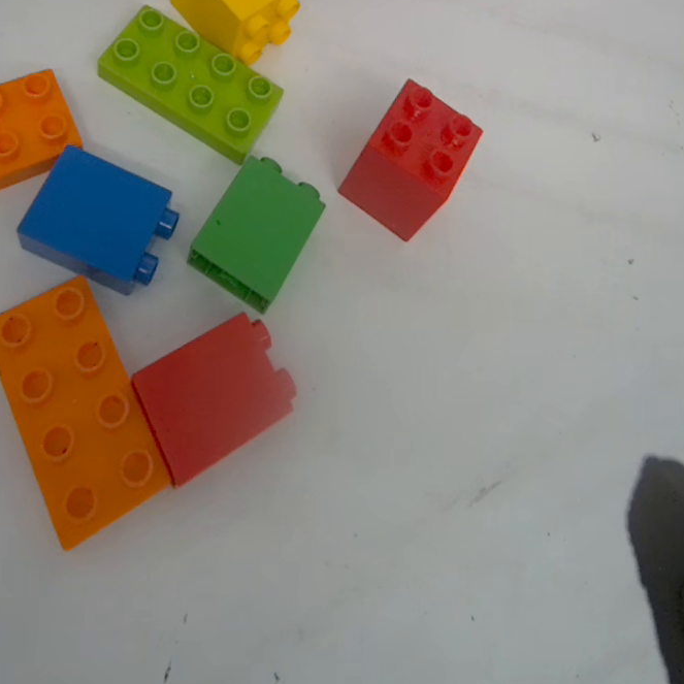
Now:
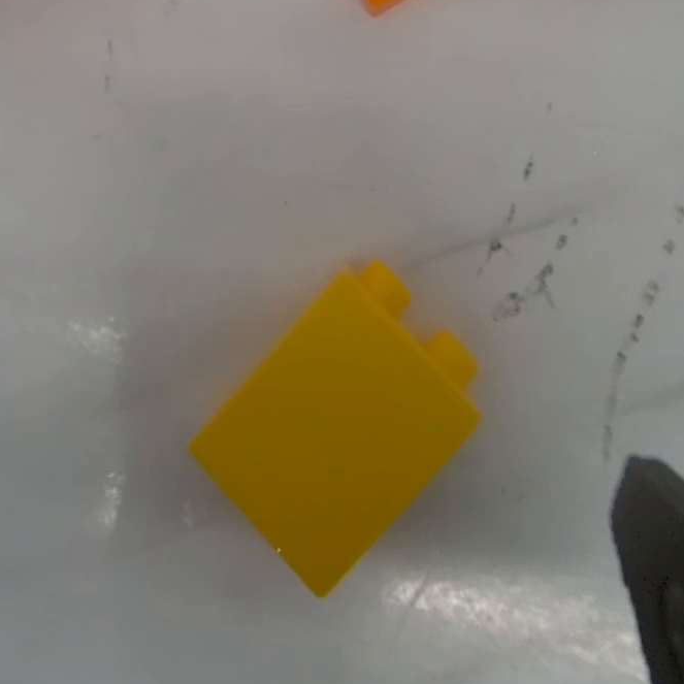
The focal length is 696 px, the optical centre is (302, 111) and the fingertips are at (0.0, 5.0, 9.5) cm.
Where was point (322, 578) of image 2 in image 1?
out of view
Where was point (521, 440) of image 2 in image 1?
out of view
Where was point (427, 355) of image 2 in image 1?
out of view
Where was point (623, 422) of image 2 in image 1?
out of view
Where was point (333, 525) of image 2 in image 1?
out of view
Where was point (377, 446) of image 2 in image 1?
out of view
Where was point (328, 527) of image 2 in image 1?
out of view
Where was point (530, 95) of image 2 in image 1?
[172, 610]
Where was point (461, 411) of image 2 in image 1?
out of view
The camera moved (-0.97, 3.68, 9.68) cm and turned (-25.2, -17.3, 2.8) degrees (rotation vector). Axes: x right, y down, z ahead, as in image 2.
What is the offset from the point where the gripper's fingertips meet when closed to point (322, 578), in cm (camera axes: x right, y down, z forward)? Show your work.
Same point in image 1: out of view, so can't triangulate
Depth ≈ 11.1 cm
Right of the camera ≈ 0.3 cm
Down from the camera ≈ 7.0 cm
Offset = (right, down, depth) - fingertips = (0.3, 7.0, 11.1) - (0.0, 5.0, 9.5) = (0.3, 2.0, 1.6) cm
Would closing now pinch that exact spot? no
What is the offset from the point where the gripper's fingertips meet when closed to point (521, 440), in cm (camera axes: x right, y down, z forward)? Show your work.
Same point in image 1: out of view, so can't triangulate
Depth ≈ 12.5 cm
Right of the camera ≈ 3.9 cm
Down from the camera ≈ 5.6 cm
Offset = (right, down, depth) - fingertips = (3.9, 5.6, 12.5) - (0.0, 5.0, 9.5) = (3.9, 0.6, 3.0) cm
Would closing now pinch that exact spot? no
